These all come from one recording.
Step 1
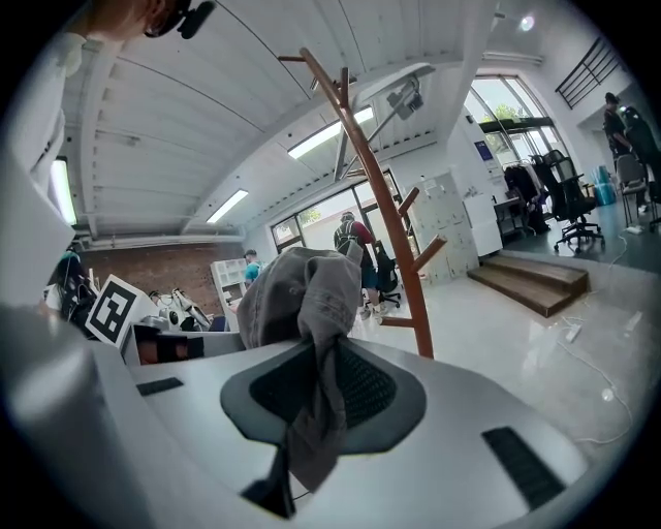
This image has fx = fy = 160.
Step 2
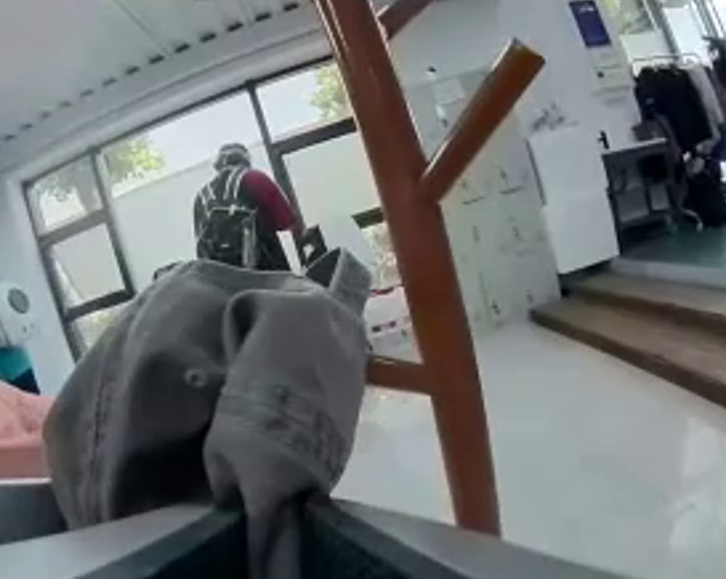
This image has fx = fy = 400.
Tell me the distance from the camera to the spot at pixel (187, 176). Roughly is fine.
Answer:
The camera is 3.4 m from the spot at pixel (187, 176).
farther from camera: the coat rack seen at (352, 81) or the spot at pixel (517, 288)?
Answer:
The spot at pixel (517, 288) is the more distant one.
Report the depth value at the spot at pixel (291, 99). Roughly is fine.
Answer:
3.4 m.
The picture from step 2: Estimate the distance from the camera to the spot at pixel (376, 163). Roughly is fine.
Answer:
Looks like 0.2 m.
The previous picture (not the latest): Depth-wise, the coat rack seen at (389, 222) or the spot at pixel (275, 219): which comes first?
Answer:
It's the coat rack seen at (389, 222).
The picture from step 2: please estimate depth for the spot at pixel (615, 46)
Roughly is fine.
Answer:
I'd estimate 3.2 m.
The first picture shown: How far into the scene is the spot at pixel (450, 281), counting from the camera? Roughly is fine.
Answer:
Estimated at 2.3 m.
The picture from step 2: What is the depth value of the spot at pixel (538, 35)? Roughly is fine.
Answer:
Approximately 3.1 m.
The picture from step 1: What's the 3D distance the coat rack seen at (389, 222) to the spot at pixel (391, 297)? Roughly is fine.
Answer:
Just about 2.6 m.
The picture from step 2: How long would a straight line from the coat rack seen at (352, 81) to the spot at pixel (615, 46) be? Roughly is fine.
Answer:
They're about 4.3 m apart.
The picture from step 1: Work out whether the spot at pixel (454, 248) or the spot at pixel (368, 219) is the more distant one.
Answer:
The spot at pixel (368, 219) is further away.
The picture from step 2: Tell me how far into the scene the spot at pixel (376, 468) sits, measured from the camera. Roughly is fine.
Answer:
Depth: 1.6 m.
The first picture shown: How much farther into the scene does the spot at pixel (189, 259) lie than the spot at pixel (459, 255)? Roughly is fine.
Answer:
About 0.8 m.
